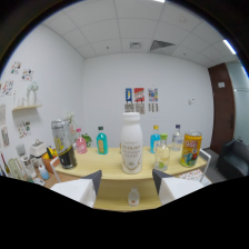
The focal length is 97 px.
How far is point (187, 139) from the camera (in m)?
0.21
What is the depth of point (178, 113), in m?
1.99
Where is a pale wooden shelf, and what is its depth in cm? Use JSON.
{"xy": [111, 169], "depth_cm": 24.5}
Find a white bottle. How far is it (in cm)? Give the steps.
Position in the image: (131, 144)
Opposite edges: (121, 141), (142, 141)
Size in pixels = 142 − 121 = 21 px
True size ≈ 4.7 cm
Distance from the camera = focal length × true size / size in pixels = 97 × 4.7 / 21 = 21.7 cm
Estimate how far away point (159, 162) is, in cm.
21.4
